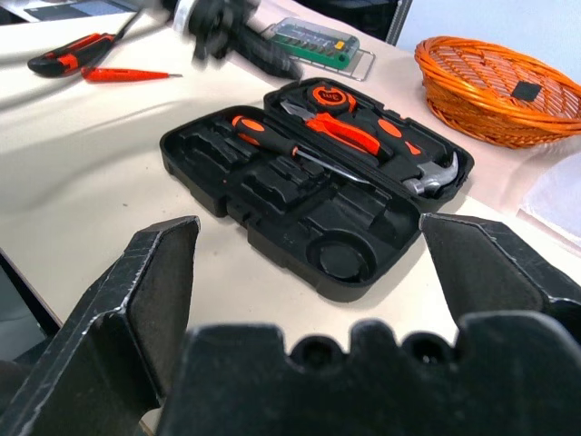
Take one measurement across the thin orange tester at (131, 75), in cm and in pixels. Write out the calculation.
Actual size: about 12.3 cm
Opposite edges: (82, 75), (181, 75)
Size in the image = 181 - 82 = 99 px
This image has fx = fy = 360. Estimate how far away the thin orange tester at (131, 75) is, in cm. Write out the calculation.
Depth = focal length * actual size / size in the image = 360 * 12.3 / 99 = 44.7 cm
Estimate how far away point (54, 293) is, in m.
0.24
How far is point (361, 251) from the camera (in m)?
0.30
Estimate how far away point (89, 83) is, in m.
0.44
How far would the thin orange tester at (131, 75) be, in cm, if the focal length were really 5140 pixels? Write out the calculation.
Depth = focal length * actual size / size in the image = 5140 * 12.3 / 99 = 638.6 cm
